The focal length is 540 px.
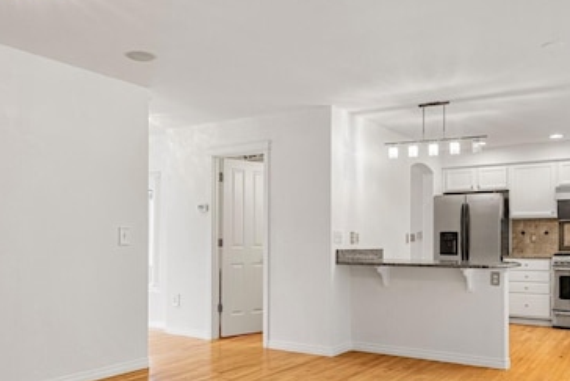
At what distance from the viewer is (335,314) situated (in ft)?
17.0

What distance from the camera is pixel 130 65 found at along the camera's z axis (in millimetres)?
4211

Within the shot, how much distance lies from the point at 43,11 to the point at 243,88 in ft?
5.95

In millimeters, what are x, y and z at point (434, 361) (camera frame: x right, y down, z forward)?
(1402, 1602, 4876)

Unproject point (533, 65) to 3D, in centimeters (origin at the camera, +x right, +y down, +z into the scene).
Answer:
(185, -92, 406)

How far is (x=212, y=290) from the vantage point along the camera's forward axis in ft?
19.7

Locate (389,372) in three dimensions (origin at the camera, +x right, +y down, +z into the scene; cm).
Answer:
(89, 155, 444)

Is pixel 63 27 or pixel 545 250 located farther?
pixel 545 250

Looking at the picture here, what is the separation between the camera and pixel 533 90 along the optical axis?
4.71 metres

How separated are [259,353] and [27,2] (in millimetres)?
3566

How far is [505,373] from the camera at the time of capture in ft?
14.4

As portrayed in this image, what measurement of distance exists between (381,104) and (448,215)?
9.77 ft

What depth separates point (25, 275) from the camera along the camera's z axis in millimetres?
3809

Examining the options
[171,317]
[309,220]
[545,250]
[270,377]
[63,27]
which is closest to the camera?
[63,27]

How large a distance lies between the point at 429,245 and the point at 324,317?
10.2 feet

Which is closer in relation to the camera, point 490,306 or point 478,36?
point 478,36

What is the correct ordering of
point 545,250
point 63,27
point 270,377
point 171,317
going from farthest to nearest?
point 545,250
point 171,317
point 270,377
point 63,27

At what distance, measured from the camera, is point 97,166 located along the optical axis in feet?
14.4

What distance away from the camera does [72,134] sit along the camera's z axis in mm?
4237

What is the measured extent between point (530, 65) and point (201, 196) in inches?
143

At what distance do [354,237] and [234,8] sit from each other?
2.99 m

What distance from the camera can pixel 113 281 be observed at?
14.5 feet
